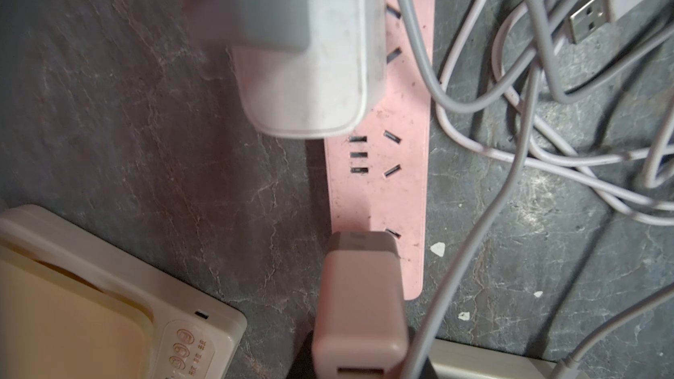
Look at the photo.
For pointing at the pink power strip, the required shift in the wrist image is up.
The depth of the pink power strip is 12 cm.
